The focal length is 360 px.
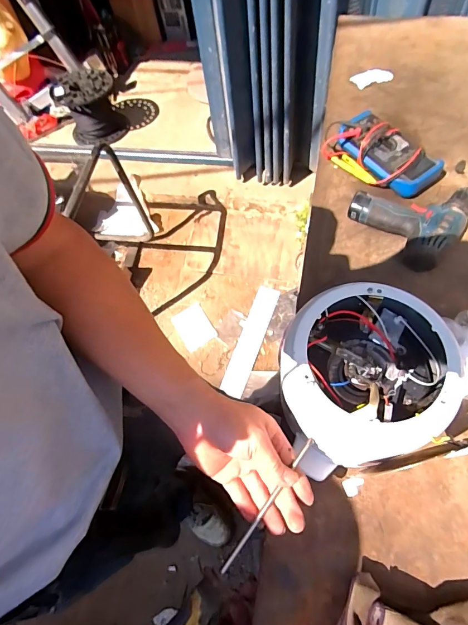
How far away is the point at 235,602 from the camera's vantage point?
1061 mm

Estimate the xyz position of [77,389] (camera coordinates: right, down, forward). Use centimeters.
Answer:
(-14.1, 7.0, 34.4)

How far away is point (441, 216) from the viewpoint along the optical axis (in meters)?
0.55

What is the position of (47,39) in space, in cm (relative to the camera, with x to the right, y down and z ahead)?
(-95.5, -142.3, 197.5)

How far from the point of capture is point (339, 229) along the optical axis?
62.6 cm

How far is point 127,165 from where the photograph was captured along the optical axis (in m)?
1.81

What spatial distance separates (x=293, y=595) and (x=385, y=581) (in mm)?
104

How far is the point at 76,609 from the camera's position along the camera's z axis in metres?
1.05

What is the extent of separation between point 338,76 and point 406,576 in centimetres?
95.5

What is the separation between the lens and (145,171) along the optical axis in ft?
5.92

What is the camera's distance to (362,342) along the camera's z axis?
0.43 metres

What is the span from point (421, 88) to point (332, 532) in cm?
90.2

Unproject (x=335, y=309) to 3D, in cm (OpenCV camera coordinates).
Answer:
(11.9, -0.3, 40.3)

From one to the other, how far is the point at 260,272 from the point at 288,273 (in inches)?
5.10

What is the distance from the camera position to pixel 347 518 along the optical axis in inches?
16.80

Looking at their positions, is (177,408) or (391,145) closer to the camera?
(177,408)

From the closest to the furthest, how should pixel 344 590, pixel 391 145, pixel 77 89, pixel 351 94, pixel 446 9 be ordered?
pixel 344 590 < pixel 391 145 < pixel 351 94 < pixel 446 9 < pixel 77 89

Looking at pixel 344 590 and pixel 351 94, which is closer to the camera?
pixel 344 590

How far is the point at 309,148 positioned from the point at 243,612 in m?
1.68

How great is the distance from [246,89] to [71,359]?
1.39 meters

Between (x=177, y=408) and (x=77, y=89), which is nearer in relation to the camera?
(x=177, y=408)

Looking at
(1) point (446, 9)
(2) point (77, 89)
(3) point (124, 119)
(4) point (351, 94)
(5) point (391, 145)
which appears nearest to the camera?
(5) point (391, 145)

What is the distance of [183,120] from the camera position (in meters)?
2.10
